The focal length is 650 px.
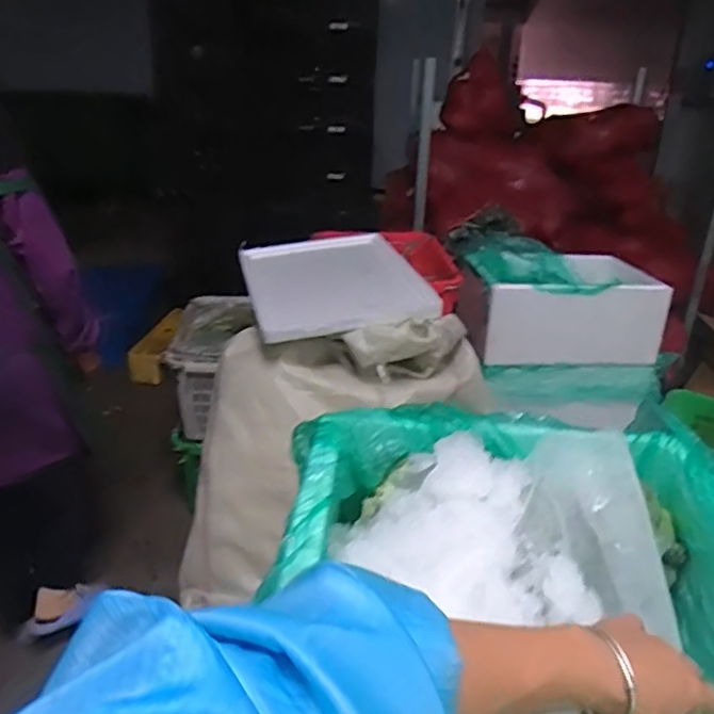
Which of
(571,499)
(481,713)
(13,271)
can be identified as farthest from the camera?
(13,271)

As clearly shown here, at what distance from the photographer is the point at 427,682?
0.274 m

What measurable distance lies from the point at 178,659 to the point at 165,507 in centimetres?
184.4

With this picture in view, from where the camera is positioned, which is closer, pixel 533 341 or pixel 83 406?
pixel 83 406

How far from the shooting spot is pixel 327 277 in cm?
153.8

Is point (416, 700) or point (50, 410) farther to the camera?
point (50, 410)

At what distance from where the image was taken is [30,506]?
148.8cm

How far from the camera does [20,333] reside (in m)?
1.375

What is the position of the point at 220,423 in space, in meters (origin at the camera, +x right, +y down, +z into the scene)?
(-0.316, 0.154, 1.493)

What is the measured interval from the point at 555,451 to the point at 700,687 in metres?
0.292

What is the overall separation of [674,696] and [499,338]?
1.530 meters

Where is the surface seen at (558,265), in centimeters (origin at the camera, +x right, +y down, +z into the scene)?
(66.3, -29.9, 212.3)

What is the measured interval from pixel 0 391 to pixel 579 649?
58.96 inches

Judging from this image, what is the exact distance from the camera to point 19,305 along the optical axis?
4.210ft

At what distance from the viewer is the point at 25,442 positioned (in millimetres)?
1681

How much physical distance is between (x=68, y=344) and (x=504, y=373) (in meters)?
1.194

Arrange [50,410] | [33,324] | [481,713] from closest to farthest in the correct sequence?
[481,713] → [33,324] → [50,410]

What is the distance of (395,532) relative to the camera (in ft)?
1.796

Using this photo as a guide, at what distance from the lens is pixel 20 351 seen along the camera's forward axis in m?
1.427

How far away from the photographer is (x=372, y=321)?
4.592 ft

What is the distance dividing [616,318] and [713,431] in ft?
2.679

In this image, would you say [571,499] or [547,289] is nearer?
[571,499]

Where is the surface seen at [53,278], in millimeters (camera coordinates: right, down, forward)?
(-593, -153, 1266)
